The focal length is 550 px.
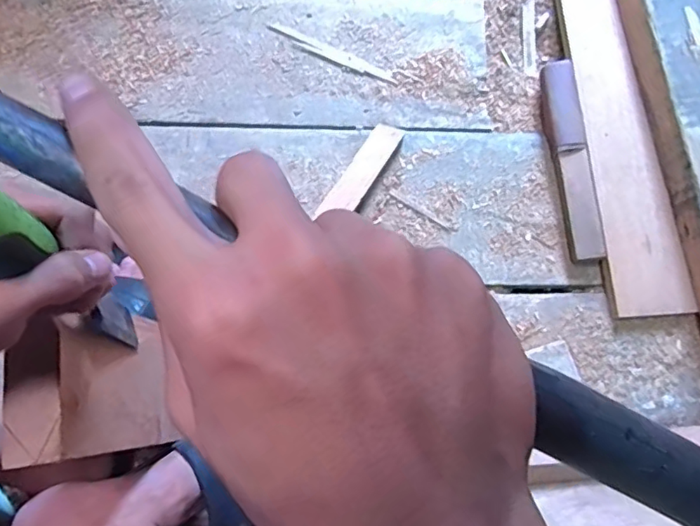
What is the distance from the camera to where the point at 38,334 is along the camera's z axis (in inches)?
12.80

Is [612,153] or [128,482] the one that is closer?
[128,482]

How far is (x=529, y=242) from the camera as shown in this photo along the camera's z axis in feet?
2.047

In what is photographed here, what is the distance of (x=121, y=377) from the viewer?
40.0cm

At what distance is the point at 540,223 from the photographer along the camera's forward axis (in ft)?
2.060

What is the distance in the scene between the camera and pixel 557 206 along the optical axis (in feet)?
2.074

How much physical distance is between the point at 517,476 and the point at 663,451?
5.8cm

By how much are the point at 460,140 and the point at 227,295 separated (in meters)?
0.572

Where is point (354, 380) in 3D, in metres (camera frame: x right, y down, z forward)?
(0.001, 0.025, 0.117)

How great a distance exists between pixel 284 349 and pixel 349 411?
1.9 cm

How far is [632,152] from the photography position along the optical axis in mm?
627

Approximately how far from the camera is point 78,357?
0.344m

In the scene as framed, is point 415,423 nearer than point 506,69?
Yes

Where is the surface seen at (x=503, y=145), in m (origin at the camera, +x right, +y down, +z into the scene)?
(0.179, -0.137, 0.642)

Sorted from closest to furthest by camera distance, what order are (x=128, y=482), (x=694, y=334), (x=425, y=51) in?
(x=128, y=482)
(x=694, y=334)
(x=425, y=51)

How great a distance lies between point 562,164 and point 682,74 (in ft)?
0.516

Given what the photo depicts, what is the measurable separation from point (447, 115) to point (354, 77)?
4.71 inches

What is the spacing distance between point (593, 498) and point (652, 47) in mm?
486

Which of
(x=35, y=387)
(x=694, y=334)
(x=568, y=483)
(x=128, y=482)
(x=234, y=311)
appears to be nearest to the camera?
(x=234, y=311)

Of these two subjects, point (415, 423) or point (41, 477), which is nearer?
point (415, 423)

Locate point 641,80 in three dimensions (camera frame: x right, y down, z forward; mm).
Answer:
(333, -208, 628)

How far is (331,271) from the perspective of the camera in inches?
4.56

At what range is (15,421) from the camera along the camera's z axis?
12.51 inches
